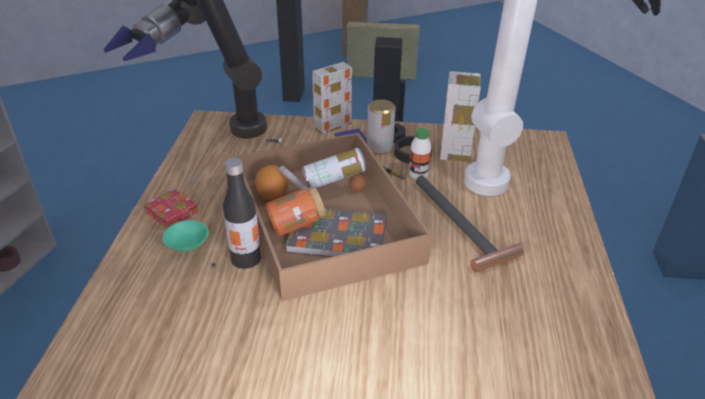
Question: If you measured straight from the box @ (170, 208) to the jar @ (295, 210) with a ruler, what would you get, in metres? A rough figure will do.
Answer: Close to 0.3 metres.

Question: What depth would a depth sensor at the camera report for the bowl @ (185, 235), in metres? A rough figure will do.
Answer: The depth is 1.3 metres.

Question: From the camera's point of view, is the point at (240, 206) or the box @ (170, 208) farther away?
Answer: The box @ (170, 208) is farther.

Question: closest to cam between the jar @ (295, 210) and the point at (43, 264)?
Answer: the jar @ (295, 210)

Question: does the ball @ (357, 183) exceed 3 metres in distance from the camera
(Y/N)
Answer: N

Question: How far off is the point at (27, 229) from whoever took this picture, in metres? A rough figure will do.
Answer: 2.6 metres or so.

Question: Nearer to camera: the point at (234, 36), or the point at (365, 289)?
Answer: The point at (365, 289), it seems.

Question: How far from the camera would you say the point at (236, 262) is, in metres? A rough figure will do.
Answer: About 1.2 metres from the camera.

